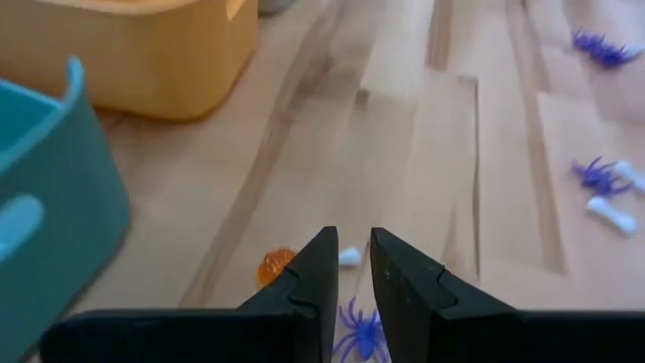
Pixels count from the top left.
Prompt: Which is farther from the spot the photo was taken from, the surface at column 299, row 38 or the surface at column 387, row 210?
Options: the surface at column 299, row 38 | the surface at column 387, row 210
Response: the surface at column 299, row 38

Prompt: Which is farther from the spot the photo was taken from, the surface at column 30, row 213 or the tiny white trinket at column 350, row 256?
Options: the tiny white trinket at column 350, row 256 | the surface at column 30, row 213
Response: the tiny white trinket at column 350, row 256

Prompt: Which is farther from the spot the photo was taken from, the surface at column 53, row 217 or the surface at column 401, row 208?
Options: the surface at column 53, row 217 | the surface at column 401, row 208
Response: the surface at column 401, row 208

